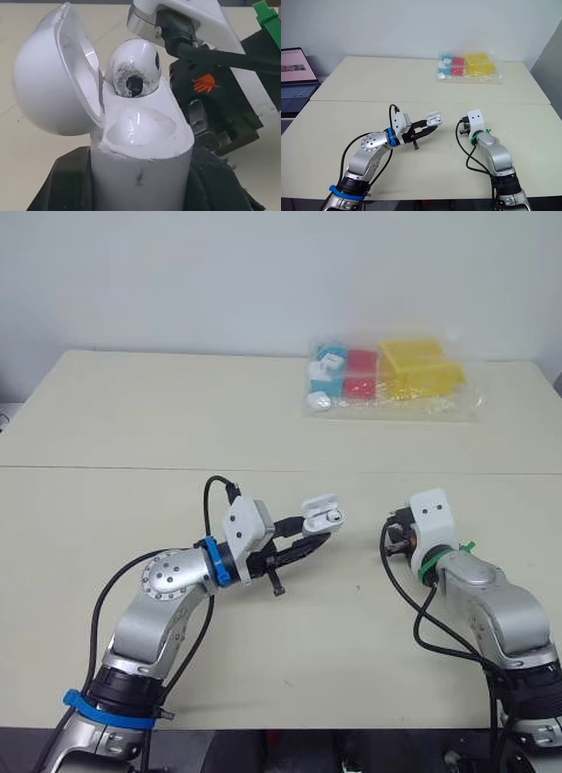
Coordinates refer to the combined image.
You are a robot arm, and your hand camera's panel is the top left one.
| Distance (pixel x=214, y=53, the case near x=139, y=174) | 102 mm. |
| measured depth of pixel x=101, y=75 | 86 mm. |
| the case near x=139, y=174 observed depth | 70 mm. |
| pixel x=242, y=106 depth (from camera) | 205 mm. |
| proximity winner pixel x=184, y=190 vs pixel x=214, y=53 | Pixel x=184, y=190. |
